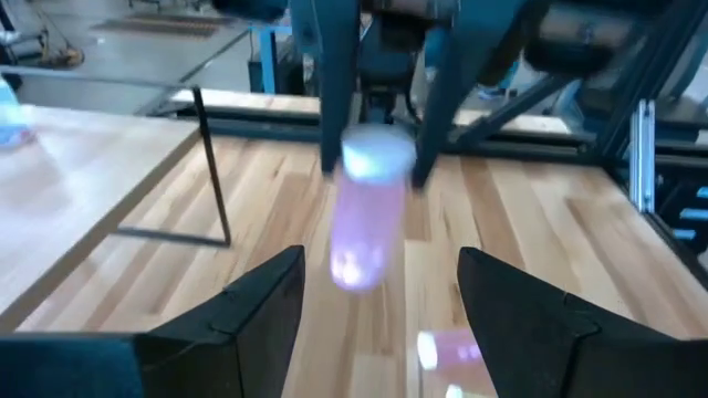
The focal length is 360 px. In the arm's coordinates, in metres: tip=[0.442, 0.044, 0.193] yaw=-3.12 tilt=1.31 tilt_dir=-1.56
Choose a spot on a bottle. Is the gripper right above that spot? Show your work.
Bottle: at (377, 144)
Where the gripper would land: below the picture
Offset right in the picture ≈ -0.003 m
Offset up in the picture ≈ 0.035 m
Picture right, in the arm's axes = (cos(yaw), sin(yaw)) = (cos(-3.12), sin(-3.12)) = (-1.000, -0.022)
Picture up, in the arm's axes = (-sin(yaw), cos(yaw)) = (0.022, -1.000)
Move = offset right · picture right + offset up · picture up = -0.003 · (-1.000, -0.022) + 0.035 · (0.022, -1.000) = (0.004, -0.035) m
Goal = tip + move = (0.442, 0.044) + (0.004, -0.035) = (0.446, 0.009) m
Length of the move = √(0.004² + (-0.035)²) = 0.035 m
Lined up (within 0.02 m)? 0.035 ≥ 0.02, so no
